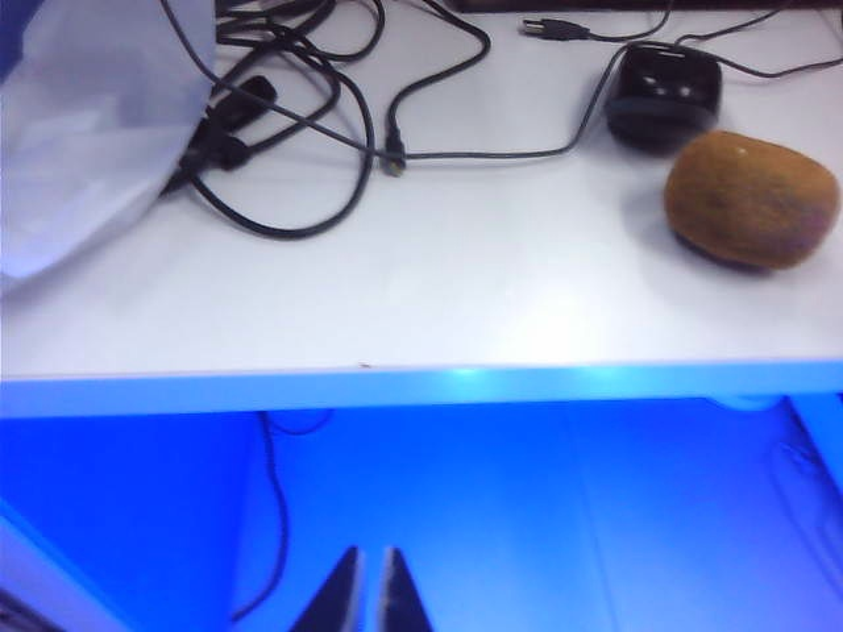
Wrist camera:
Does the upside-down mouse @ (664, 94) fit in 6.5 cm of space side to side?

Yes.

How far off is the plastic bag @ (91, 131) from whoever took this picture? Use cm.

26.2 cm.

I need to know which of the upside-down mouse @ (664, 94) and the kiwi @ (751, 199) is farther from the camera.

The upside-down mouse.

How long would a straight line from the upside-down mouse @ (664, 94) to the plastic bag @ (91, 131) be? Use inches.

10.3 in.

